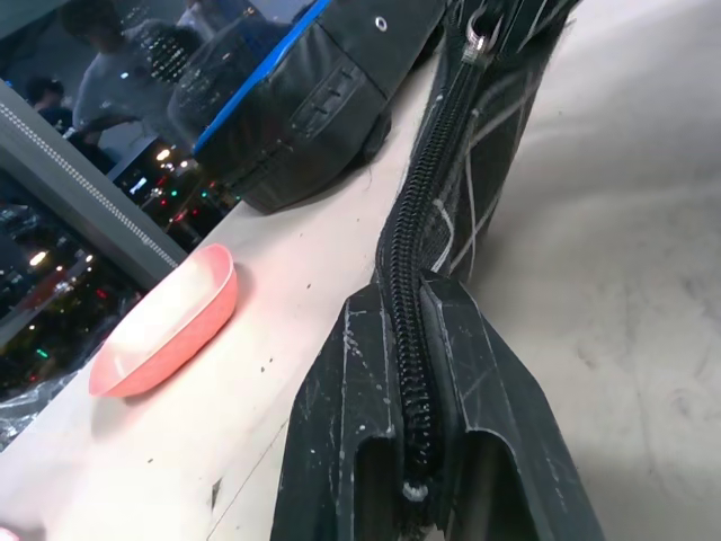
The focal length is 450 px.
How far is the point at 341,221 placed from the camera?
36.3 centimetres

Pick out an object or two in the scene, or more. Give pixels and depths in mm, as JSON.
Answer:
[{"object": "slider", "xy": [479, 40], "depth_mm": 104}, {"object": "zipper teeth", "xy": [408, 338], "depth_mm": 72}]

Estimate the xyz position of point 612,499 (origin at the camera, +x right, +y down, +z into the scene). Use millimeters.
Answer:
(66, 57, 113)

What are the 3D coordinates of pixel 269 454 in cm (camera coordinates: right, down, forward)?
(-4.1, 8.4, 20.9)

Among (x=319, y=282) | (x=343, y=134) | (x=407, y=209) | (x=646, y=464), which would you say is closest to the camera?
(x=407, y=209)

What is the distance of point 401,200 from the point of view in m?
0.094

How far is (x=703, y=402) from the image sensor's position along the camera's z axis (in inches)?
4.57

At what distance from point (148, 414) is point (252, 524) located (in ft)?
0.551

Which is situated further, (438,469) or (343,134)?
(343,134)

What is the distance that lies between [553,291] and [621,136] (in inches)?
4.01

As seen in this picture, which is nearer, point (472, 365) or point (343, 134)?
point (472, 365)

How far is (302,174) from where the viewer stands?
0.386 meters

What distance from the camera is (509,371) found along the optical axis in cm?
6.4

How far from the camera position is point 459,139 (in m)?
0.101

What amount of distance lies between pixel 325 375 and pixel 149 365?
0.929ft

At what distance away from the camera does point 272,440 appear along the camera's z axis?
21.6cm

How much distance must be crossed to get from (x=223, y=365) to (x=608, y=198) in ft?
0.807

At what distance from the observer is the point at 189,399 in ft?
0.965
